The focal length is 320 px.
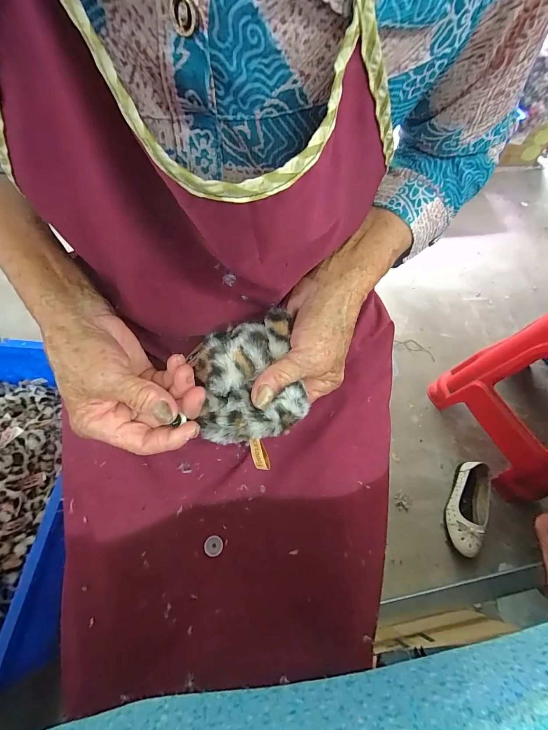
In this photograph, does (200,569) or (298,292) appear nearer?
(298,292)

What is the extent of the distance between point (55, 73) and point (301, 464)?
0.995 feet

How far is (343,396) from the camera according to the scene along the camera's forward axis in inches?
12.17

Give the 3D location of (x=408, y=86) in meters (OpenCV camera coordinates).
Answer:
(0.073, -0.152, 0.172)

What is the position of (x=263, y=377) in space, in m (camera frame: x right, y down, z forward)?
(-0.008, 0.009, 0.238)

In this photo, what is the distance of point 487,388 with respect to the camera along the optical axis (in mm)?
814

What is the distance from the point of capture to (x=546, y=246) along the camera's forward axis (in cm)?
125.5

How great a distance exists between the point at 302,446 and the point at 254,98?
0.869 feet

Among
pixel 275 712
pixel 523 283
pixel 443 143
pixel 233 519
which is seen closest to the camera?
pixel 275 712

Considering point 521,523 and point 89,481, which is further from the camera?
point 521,523

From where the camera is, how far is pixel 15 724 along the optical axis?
0.597 m

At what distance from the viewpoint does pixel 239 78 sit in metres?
0.142

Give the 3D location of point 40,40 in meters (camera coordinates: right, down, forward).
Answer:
(-0.090, -0.124, 0.121)

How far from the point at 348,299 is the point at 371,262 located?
3.9 centimetres

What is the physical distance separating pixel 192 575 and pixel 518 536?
89.4 centimetres

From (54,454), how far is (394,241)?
0.778 meters

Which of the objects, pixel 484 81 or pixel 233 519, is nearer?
pixel 484 81

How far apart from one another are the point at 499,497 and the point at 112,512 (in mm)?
999

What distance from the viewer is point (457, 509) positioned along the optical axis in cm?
80.5

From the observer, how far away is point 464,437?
0.922 m

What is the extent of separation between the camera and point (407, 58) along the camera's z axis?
0.158 meters

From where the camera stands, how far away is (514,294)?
45.71 inches

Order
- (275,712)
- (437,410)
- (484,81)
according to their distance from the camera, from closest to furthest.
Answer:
(275,712) < (484,81) < (437,410)
